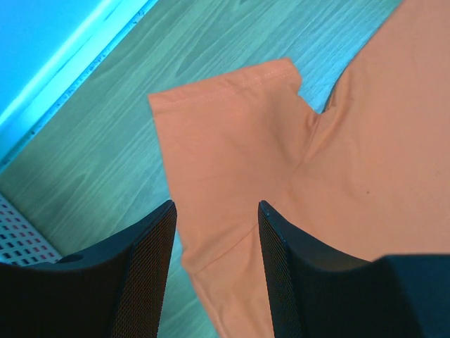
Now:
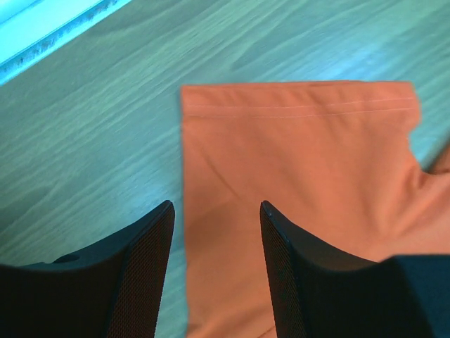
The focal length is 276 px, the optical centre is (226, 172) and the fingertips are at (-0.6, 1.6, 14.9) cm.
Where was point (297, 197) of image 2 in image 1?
[235, 149]
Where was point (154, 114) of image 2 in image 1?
[136, 115]
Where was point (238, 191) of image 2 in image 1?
[196, 153]
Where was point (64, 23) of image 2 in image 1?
[77, 76]
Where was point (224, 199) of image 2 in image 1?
[189, 160]
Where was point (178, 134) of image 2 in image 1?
[152, 123]
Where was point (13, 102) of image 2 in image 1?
[57, 127]
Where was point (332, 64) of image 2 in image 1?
[238, 56]
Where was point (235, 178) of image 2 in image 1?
[193, 145]
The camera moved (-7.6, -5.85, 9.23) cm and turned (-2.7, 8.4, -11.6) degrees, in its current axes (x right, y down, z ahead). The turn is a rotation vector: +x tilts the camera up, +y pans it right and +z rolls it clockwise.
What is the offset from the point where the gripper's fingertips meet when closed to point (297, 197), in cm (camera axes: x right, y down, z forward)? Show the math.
Same point in image 1: (235, 149)
Lens distortion: small
With the camera's turn undone = (235, 149) rotated by (2.7, -8.4, 11.6) degrees = (200, 134)
Disparity in x = 200 - 297 = -97 px
Pixels from centre = 200 - 226 = -26 px
Depth = (focal length * move right - pixels from centre * move ahead) / disparity = (276 * (-7.6) - (-26) * 9.23) / (-97) = (-2097.6 - (-239.98)) / (-97) = -1857.62 / (-97) = 19.2 cm
Right of the camera = (x - centre x) * depth / focal length = (297 - 226) * 19.2 / 276 = 4.9 cm
Down from the camera = (y - centre y) * depth / focal length = (197 - 172) * 19.2 / 276 = 1.7 cm
From the fingertips = (right, down, depth) - fingertips = (4.9, 1.7, 19.2) - (-0.6, 1.6, 14.9) = (5.5, 0.1, 4.3) cm
If I closed now, would that point be between the fingertips? no
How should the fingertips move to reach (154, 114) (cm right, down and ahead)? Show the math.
Same point in image 1: (136, 115)
Lens distortion: small
With the camera's turn undone = (136, 115) rotated by (2.7, -8.4, 11.6) degrees = (103, 75)
Disparity in x = 103 - 154 = -51 px
Pixels from centre = 103 - 226 = -123 px
Depth = (focal length * move right - pixels from centre * move ahead) / disparity = (276 * (-7.6) - (-123) * 9.23) / (-51) = (-2097.6 - (-1135.29)) / (-51) = -962.31 / (-51) = 18.9 cm
Right of the camera = (x - centre x) * depth / focal length = (154 - 226) * 18.9 / 276 = -4.9 cm
Down from the camera = (y - centre y) * depth / focal length = (114 - 172) * 18.9 / 276 = -4.0 cm
From the fingertips = (right, down, depth) - fingertips = (-4.9, -4.0, 18.9) - (-0.6, 1.6, 14.9) = (-4.3, -5.6, 4.0) cm
If I closed now, would that point be between the fingertips? no
